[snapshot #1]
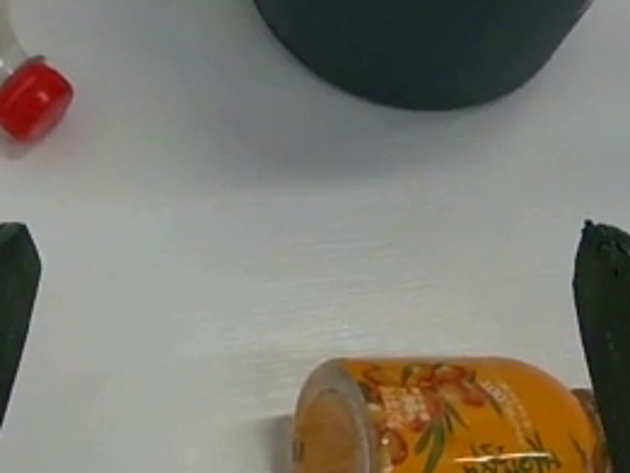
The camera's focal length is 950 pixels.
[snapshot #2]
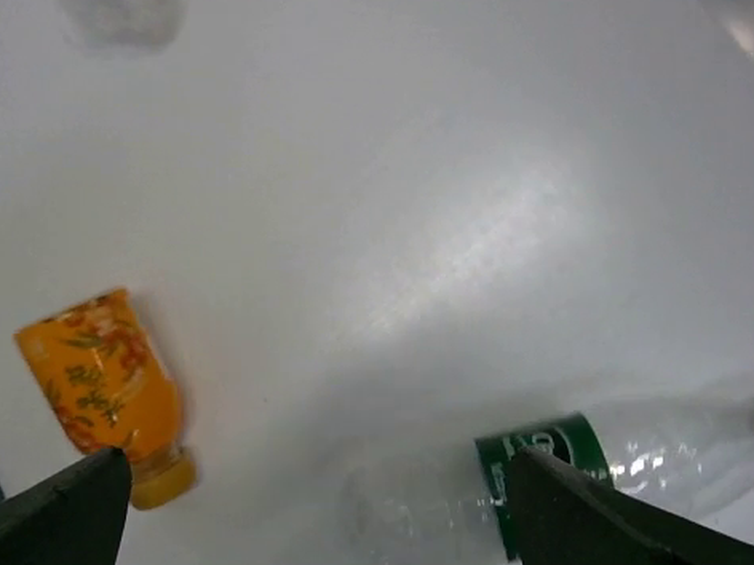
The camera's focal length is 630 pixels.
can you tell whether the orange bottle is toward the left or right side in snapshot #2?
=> Left.
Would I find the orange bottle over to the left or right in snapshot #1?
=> Right.
